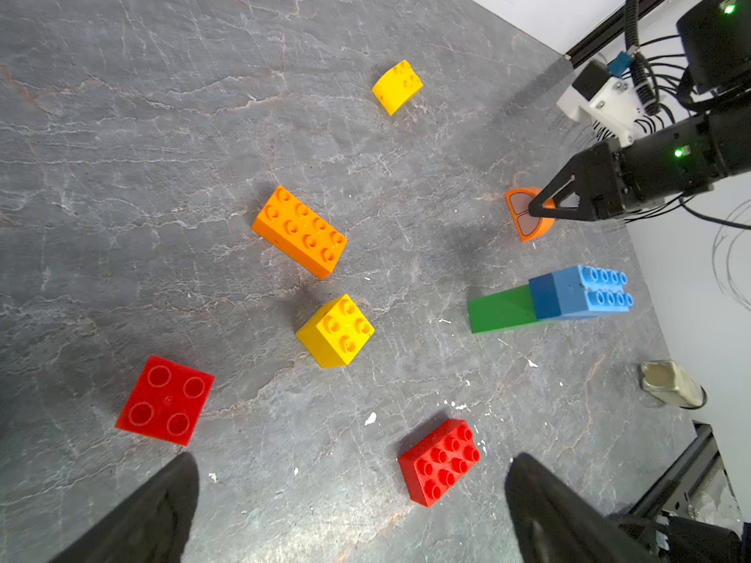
Prompt: How far sideways must you move the gripper to be aligned with the large green brick at [500, 310]?
Response: Laterally, the large green brick at [500, 310] lies away from the gripper tips by 13.4 cm to the right.

Prompt: How far does the large green brick at [500, 310] lie from the point of view of this shot?
Response: The image puts the large green brick at [500, 310] at a depth of 29.5 cm.

